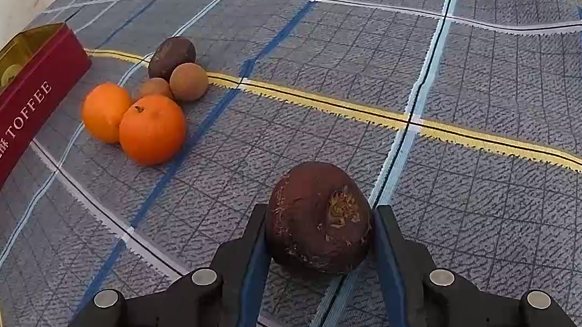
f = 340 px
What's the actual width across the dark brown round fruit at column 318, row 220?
approx. 3.3 cm
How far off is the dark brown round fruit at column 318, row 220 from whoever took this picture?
approx. 9.8 cm
